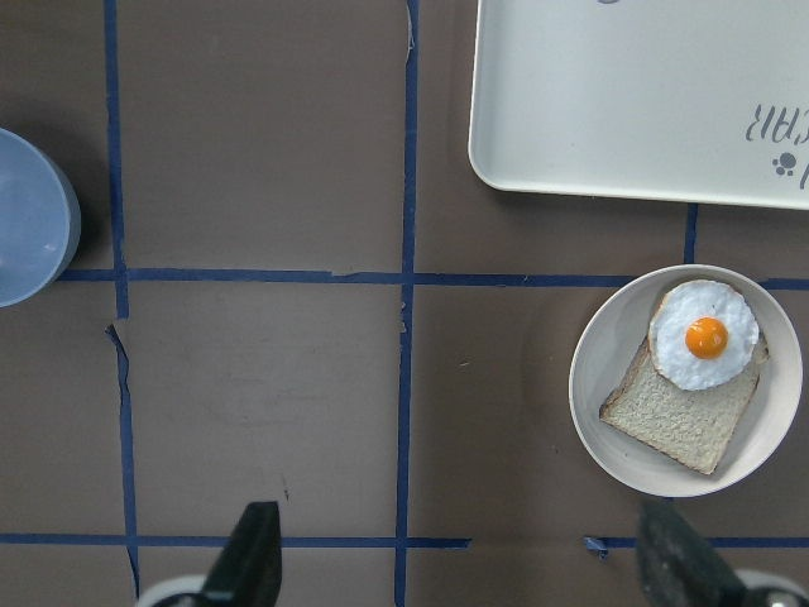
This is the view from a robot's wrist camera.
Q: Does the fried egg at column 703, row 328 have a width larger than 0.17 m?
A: No
